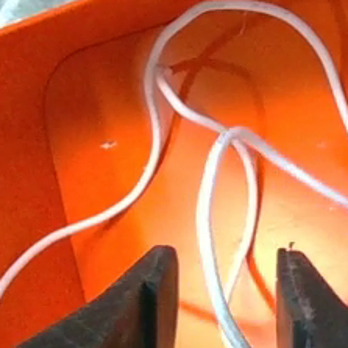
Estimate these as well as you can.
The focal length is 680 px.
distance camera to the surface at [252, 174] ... 206 mm
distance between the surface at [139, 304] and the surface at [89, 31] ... 112 mm
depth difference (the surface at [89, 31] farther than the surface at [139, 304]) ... 91 mm
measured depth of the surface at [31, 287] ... 223 mm
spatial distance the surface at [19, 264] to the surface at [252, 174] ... 77 mm
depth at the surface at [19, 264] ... 217 mm
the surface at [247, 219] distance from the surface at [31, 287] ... 73 mm
